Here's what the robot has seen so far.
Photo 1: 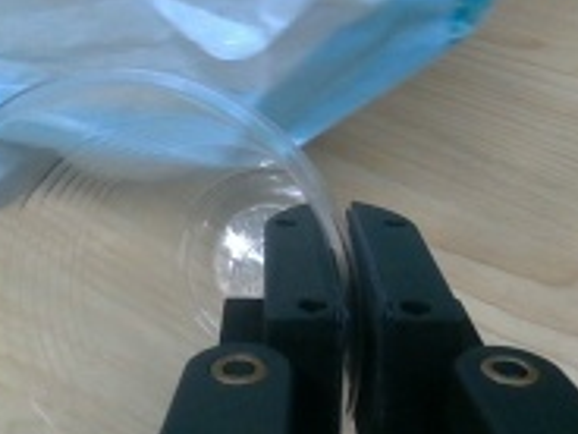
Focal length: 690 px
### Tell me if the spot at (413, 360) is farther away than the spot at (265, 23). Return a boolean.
false

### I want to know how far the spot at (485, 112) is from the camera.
25.4 cm

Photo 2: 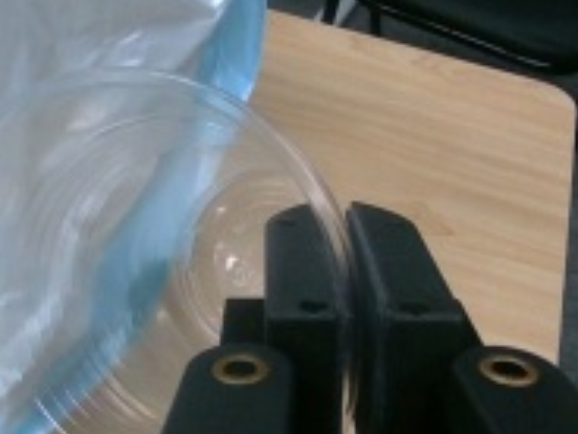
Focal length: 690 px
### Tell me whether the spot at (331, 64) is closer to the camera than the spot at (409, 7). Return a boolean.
true

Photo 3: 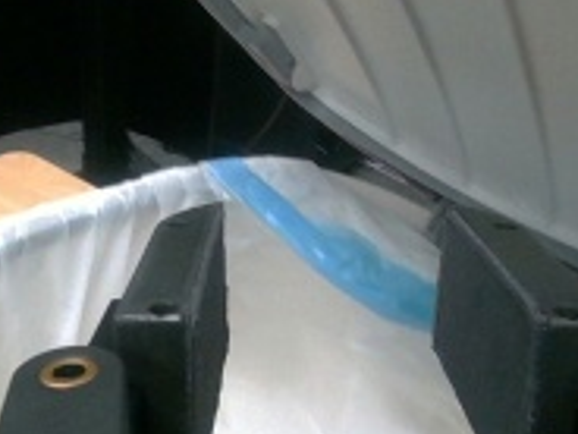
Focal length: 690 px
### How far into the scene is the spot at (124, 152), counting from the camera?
181.3 cm

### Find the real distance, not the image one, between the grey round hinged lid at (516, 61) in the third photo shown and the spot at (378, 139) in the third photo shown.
11.1 cm

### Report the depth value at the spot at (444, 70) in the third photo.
18.5 cm

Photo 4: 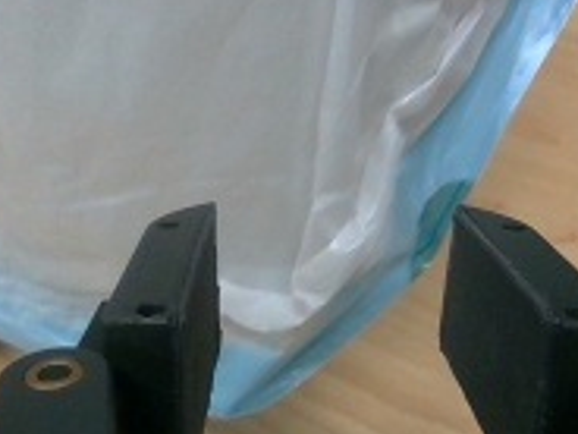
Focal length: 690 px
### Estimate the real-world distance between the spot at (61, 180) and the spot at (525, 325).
9.8 cm

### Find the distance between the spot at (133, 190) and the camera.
14.0 cm

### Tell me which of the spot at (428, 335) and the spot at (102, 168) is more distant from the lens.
the spot at (428, 335)

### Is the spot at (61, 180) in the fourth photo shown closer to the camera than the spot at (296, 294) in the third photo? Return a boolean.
true

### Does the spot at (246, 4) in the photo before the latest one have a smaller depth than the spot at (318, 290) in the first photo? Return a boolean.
false

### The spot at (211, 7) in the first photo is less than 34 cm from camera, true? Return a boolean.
true

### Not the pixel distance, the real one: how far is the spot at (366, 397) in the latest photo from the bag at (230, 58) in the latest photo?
15.1 cm

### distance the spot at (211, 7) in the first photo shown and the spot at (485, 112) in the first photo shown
14.5 cm

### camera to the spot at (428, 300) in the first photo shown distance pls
8.1 cm

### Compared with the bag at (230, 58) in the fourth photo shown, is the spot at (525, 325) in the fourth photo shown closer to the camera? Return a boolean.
true

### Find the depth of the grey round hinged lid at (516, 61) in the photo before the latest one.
15.4 cm

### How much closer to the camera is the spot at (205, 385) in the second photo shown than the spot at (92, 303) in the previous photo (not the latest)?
19.1 cm

